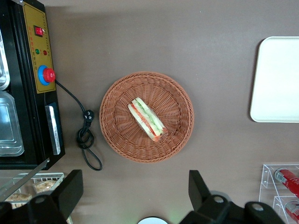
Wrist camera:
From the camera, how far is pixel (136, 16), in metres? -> Approximately 0.543 metres.
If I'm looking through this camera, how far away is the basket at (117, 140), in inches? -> Maybe 23.6 inches.
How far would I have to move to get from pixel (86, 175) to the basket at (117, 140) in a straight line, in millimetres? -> Best guess: 208 millimetres.
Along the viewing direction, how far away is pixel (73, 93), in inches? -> Around 23.8 inches.
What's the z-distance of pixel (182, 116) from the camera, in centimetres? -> 58.4 centimetres, roughly.
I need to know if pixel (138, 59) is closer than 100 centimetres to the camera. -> yep
